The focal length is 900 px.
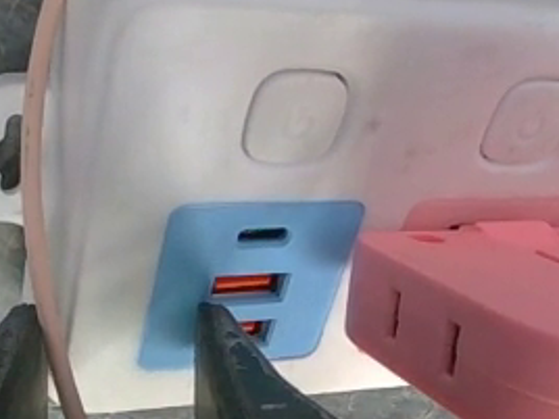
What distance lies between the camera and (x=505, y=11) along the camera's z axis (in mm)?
139

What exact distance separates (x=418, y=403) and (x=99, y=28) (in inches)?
5.91

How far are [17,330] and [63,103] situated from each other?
0.111 feet

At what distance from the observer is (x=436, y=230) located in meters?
0.155

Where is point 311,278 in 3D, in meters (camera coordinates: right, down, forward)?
(0.005, 0.011, 0.153)

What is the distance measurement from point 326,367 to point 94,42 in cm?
7.7

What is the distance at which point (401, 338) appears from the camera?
0.451ft

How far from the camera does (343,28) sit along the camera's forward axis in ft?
0.423

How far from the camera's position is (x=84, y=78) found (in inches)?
4.83

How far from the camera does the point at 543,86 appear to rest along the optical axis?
0.486ft

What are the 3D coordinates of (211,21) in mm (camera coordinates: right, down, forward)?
(-9, -25, 121)

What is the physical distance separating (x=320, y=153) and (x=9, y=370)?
0.058 m

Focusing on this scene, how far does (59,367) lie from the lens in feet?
0.459

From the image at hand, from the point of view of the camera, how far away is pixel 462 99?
0.143m

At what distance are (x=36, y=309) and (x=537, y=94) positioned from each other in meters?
0.085

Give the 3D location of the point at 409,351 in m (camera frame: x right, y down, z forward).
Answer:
(0.018, 0.021, 0.136)

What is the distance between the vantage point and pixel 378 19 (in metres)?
0.131
